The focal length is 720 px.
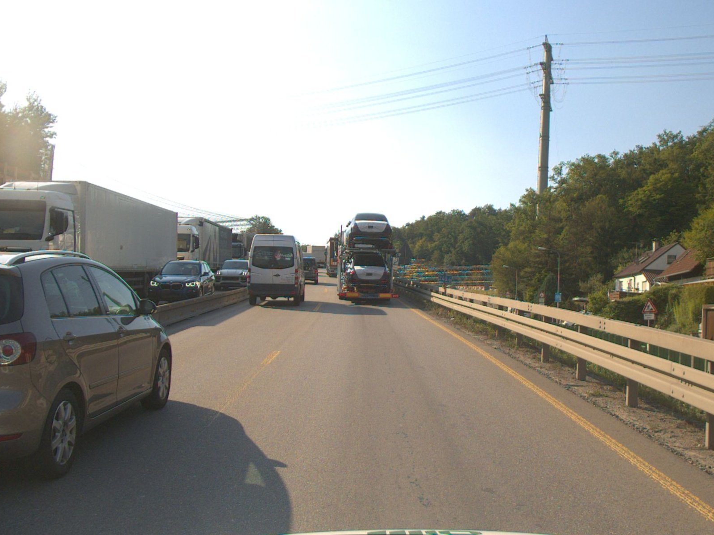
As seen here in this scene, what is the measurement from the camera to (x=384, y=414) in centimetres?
739

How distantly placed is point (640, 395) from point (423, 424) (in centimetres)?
363

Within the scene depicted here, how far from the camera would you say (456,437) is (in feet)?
21.1

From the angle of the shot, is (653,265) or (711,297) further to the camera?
(653,265)

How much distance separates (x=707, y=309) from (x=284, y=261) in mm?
24032

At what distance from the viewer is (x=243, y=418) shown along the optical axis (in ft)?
24.0

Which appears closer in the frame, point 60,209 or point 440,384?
point 440,384

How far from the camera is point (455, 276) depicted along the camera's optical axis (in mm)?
24546

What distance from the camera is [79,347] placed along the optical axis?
5.46m

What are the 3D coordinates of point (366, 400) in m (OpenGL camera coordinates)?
(0.11, -1.46, -8.31)

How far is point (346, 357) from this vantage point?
39.9 ft

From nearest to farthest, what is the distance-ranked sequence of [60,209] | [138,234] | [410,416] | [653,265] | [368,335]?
[410,416], [368,335], [60,209], [138,234], [653,265]

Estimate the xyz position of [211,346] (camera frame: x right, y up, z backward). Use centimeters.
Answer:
(-272, -141, -1364)

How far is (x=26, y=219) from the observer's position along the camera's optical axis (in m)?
23.3

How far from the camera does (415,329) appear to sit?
58.4ft

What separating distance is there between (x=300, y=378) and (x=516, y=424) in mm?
3660

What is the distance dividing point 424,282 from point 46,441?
28801 mm

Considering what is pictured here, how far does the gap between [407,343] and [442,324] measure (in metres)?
5.32

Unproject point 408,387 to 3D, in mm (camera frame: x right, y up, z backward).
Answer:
(661, -1453, -9111)

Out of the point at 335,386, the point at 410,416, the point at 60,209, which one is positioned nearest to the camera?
the point at 410,416

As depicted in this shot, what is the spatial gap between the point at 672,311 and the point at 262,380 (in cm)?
4070

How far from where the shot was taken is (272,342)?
47.5 feet

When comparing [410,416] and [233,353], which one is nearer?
[410,416]
